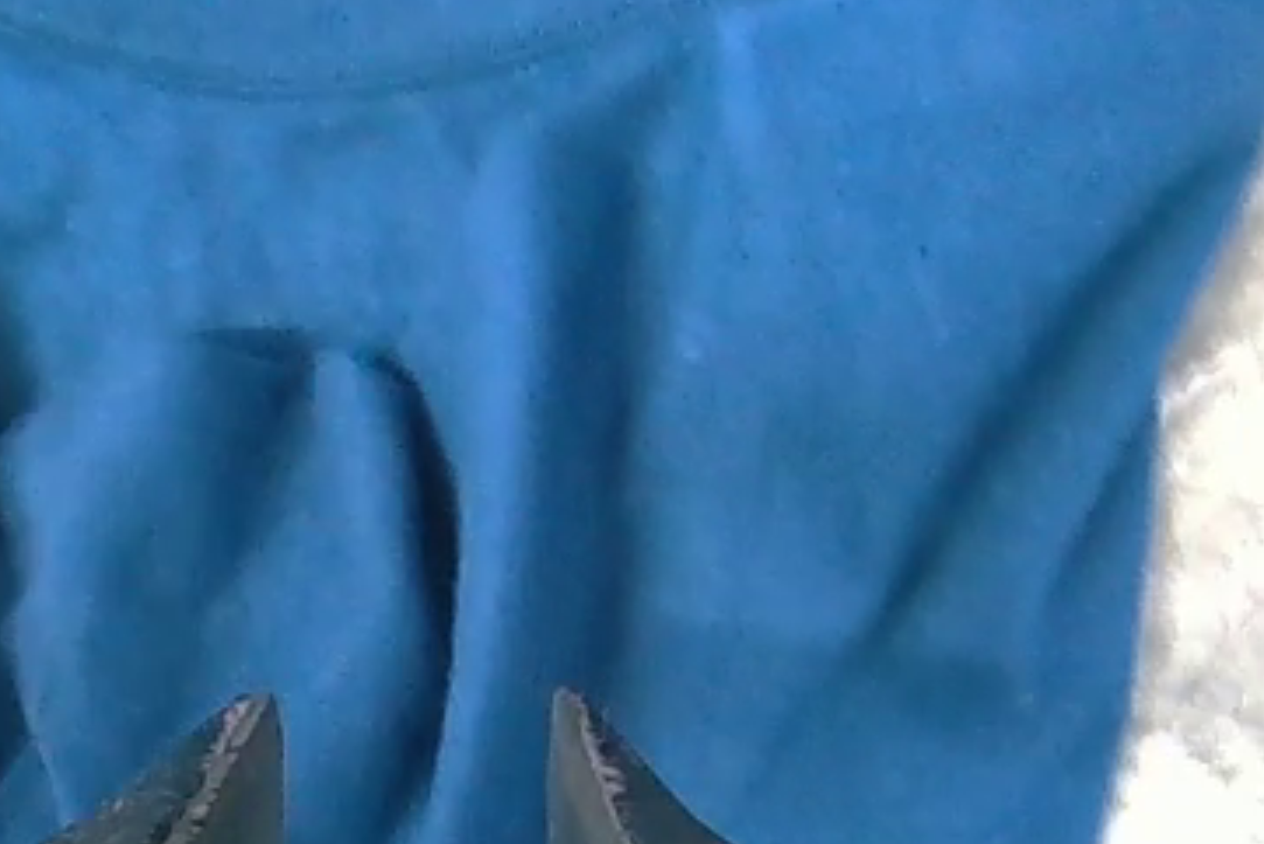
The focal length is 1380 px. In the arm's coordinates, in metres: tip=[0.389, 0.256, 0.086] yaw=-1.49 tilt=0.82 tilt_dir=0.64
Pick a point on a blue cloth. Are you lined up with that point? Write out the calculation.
Blue cloth: at (635, 271)
Spot straight below the gripper: (635, 609)
Error right in the image ≈ -0.001 m
Error up in the image ≈ 0.048 m
Image right, in the arm's axes = (cos(yaw), sin(yaw)) = (cos(-1.49), sin(-1.49)) = (0.081, -0.997)
Image up, in the arm's axes = (-sin(yaw), cos(yaw)) = (0.997, 0.081)
Move = error right × image right + error up × image up = -0.001 × (0.081, -0.997) + 0.048 × (0.997, 0.081) = (0.048, 0.005) m
Goal = tip + move = (0.389, 0.256) + (0.048, 0.005) = (0.437, 0.261) m
Distance to move = √(0.048² + 0.005²) = 0.048 m
Lined up (within 0.02 m)? 0.048 ≥ 0.02, so no
